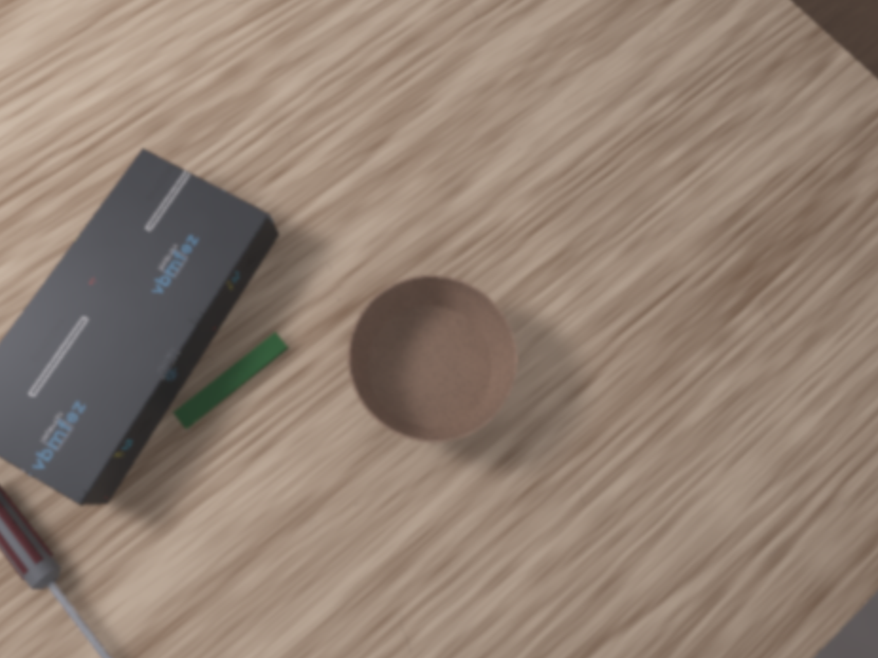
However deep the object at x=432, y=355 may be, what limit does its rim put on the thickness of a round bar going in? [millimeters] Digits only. 84
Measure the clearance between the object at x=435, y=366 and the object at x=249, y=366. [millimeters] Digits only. 41
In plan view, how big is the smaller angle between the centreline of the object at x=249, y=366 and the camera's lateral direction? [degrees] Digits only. 41
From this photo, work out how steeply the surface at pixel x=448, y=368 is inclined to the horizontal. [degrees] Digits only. 0
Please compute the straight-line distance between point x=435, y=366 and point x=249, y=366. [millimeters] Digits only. 101
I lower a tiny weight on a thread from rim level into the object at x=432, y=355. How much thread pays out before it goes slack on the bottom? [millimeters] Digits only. 26
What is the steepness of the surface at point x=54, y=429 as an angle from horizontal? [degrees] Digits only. 0
